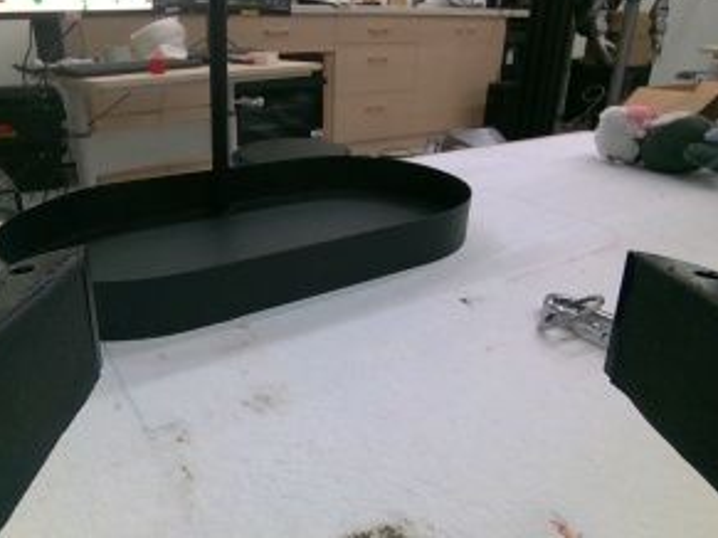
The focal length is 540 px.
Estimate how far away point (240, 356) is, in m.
0.231
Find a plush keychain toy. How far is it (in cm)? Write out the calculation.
Position in the image: (677, 144)
Edge pixels: (682, 172), (690, 113)
Apparent span = √((690 − 682)² + (172 − 113)²) = 60 px
Actual span ≈ 5.3 cm
Depth = focal length × actual span ÷ apparent span = 540 × 5.3 ÷ 60 = 47.7 cm
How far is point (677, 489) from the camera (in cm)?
16.4
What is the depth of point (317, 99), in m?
3.020
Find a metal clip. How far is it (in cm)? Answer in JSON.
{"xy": [576, 314], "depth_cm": 24.8}
